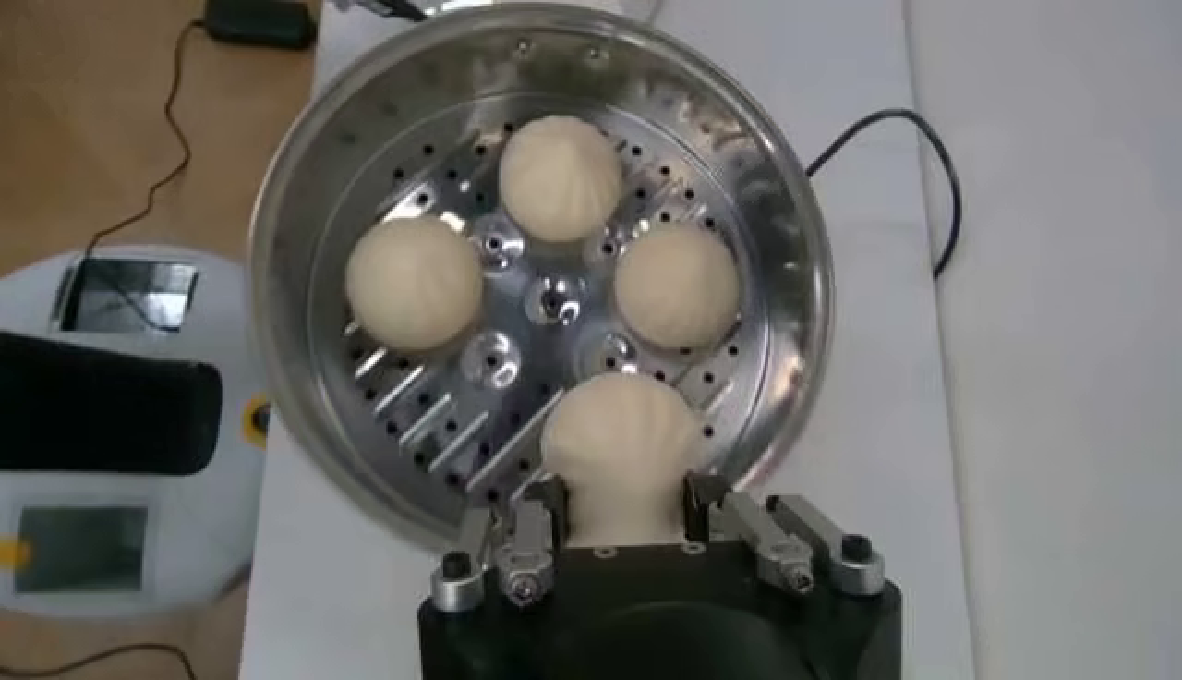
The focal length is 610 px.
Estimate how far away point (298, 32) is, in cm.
129.6
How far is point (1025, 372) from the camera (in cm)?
56.4
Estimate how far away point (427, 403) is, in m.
0.35
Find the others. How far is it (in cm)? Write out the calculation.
Pixel: (412, 287)
Edges: (348, 293), (481, 274)
Size in pixels = sqrt((481 - 348)^2 + (293 - 274)^2) = 134 px
Real size ≈ 7.3 cm
Distance = focal length * real size / size in pixels = 610 * 7.3 / 134 = 33.2 cm
